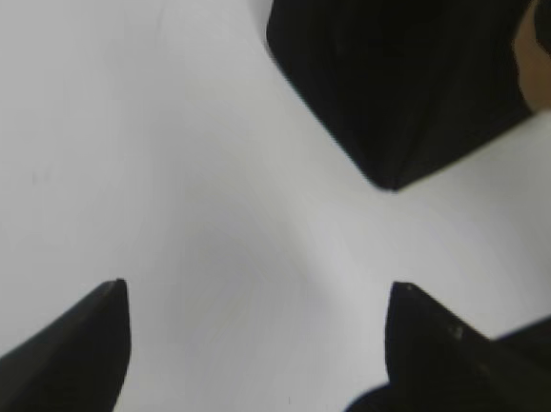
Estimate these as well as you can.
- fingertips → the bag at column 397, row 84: 278 millimetres
